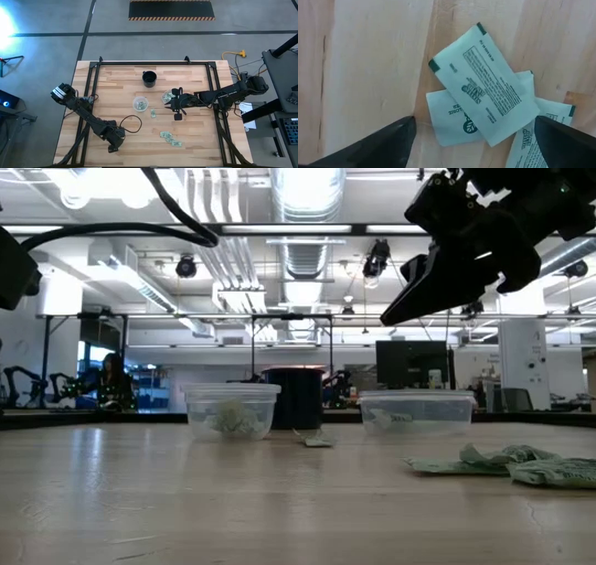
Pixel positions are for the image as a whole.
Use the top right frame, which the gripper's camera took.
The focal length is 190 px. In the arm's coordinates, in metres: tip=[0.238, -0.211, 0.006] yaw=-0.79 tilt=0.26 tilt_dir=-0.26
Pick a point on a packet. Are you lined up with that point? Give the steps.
Packet: pixel (482, 83)
Spot straight below the gripper: (475, 124)
Offset right in the picture ≈ 0.003 m
Offset up in the picture ≈ 0.023 m
Picture right, in the arm's axes = (cos(yaw), sin(yaw)) = (cos(-0.79), sin(-0.79)) = (0.704, -0.710)
Picture up, in the arm's axes = (-sin(yaw), cos(yaw)) = (0.710, 0.704)
Move = offset right * picture right + offset up * picture up = 0.003 * (0.704, -0.710) + 0.023 * (0.710, 0.704) = (0.018, 0.014) m
New position = tip + move = (0.238, -0.211) + (0.018, 0.014) = (0.256, -0.197) m
Distance to move = sqrt(0.018^2 + 0.014^2) = 0.023 m
Lined up (within 0.02 m)? 0.023 >= 0.02, so no
